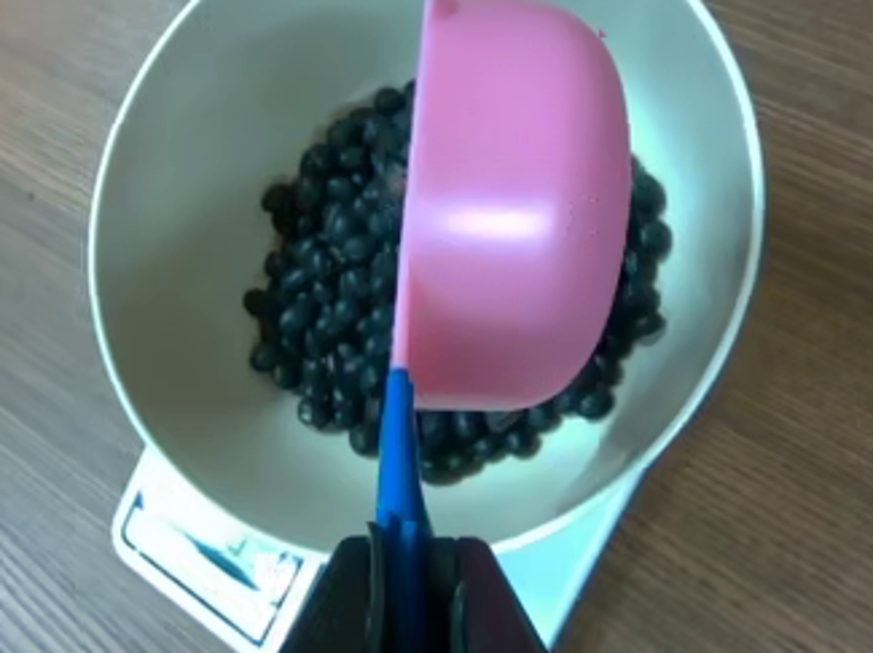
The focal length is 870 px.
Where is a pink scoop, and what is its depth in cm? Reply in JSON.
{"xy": [519, 146], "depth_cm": 12.7}
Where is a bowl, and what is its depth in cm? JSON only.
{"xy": [294, 36], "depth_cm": 25.8}
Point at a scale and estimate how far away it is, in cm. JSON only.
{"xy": [226, 576], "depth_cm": 29.1}
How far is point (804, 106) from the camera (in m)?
0.280
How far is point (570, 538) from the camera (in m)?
0.254
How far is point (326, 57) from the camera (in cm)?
26.7
